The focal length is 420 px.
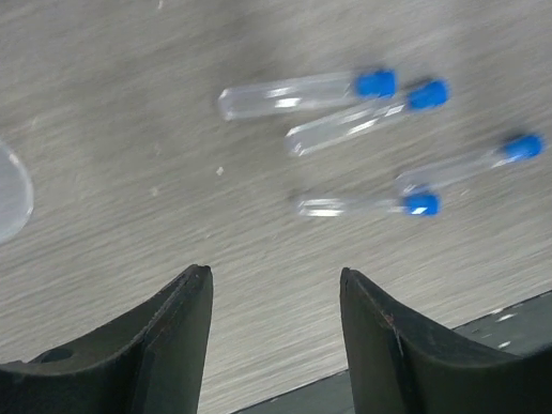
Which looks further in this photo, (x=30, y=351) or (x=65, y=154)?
(x=30, y=351)

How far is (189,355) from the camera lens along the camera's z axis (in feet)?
0.37

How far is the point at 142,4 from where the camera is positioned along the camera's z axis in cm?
17.9

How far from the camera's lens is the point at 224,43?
0.626ft

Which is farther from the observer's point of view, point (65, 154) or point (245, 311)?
point (245, 311)

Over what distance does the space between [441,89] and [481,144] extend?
0.166 ft

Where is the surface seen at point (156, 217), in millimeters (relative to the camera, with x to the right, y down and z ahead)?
(-62, 6, 221)

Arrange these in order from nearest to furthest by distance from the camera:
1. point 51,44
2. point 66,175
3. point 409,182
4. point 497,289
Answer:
1. point 51,44
2. point 66,175
3. point 409,182
4. point 497,289

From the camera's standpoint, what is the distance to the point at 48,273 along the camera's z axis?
0.22m

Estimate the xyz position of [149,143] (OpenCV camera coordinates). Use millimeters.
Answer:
(-61, -30, 204)

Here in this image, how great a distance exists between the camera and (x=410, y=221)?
24.9 cm

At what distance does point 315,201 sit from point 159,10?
11.9cm

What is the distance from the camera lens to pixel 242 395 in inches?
11.33

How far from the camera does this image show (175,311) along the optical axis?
0.10 meters

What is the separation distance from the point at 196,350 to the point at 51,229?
13.4cm

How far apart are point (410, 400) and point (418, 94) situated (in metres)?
0.17

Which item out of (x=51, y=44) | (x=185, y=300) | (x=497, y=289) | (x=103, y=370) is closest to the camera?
(x=103, y=370)

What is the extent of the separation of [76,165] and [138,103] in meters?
0.04

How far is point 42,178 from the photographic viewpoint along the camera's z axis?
7.97 inches

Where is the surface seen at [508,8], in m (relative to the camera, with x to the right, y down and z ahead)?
(0.114, -0.097, 0.205)

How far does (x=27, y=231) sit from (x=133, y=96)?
0.09 m

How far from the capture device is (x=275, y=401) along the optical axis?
0.971 ft

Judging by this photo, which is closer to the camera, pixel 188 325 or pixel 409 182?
pixel 188 325
